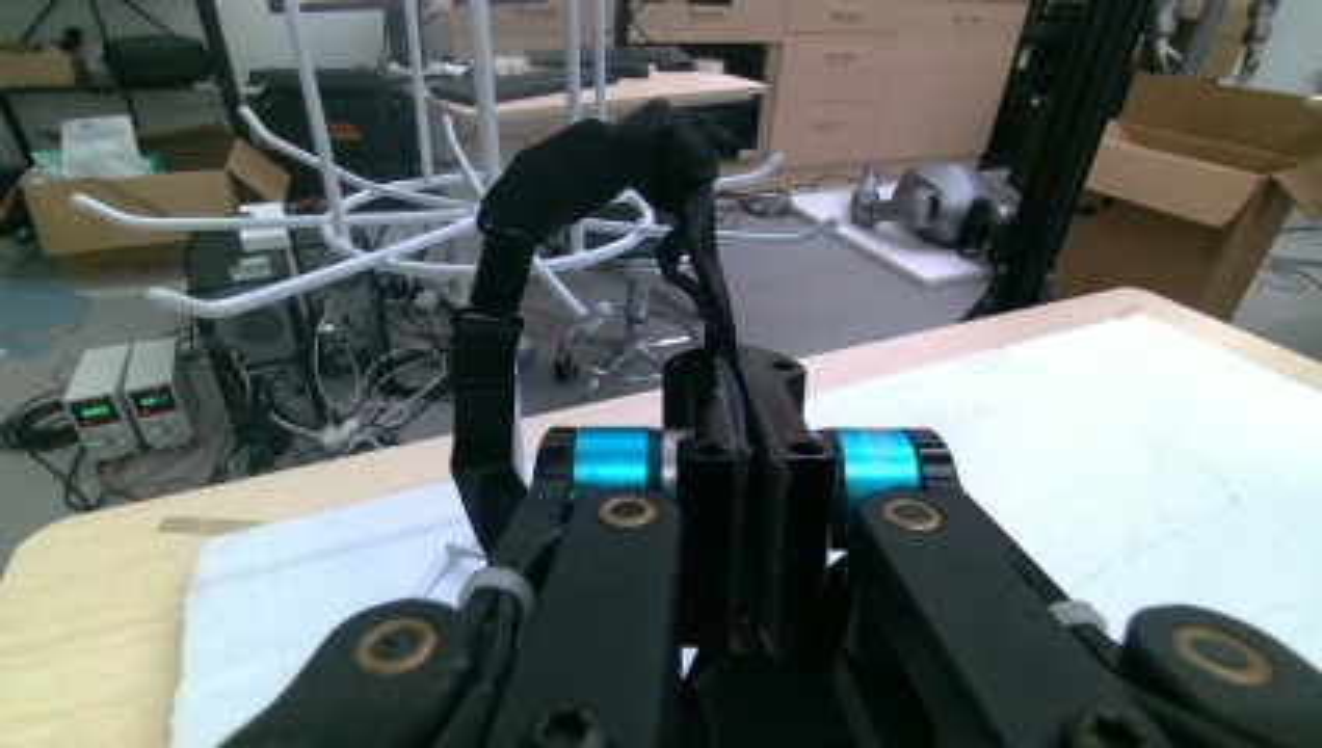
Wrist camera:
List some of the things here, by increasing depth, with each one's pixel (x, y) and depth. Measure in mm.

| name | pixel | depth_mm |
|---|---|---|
| wooden desk | [88, 606] | 338 |
| power supply unit | [95, 406] | 1273 |
| power supply unit | [160, 394] | 1316 |
| wooden desk | [681, 88] | 1571 |
| cardboard box | [1192, 185] | 1704 |
| office chair | [628, 344] | 1771 |
| cardboard box | [207, 172] | 1923 |
| black suitcase | [144, 60] | 2079 |
| white foam board | [893, 247] | 2501 |
| wooden drawer cabinet | [812, 67] | 2883 |
| wooden drawer cabinet | [805, 132] | 3043 |
| wooden drawer cabinet | [952, 60] | 3201 |

